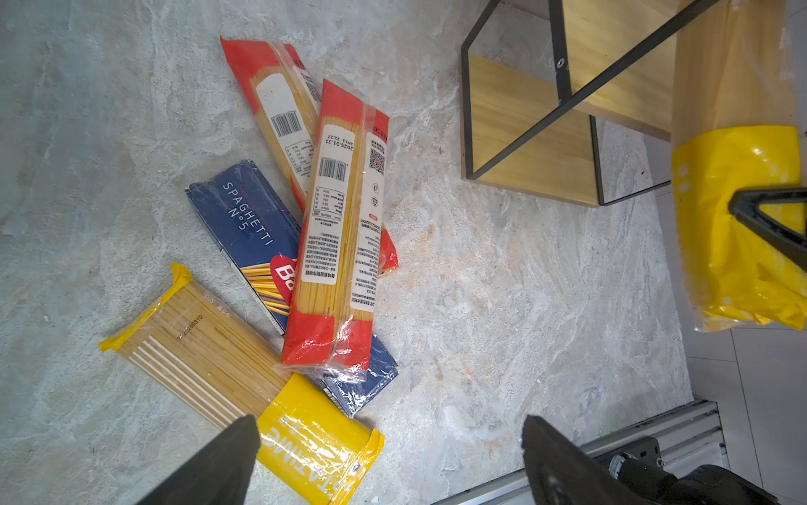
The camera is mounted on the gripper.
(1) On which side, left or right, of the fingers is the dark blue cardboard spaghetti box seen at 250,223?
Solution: For the dark blue cardboard spaghetti box seen at 250,223, it's left.
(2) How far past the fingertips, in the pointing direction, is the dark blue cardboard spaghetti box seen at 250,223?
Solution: 20.5 cm more.
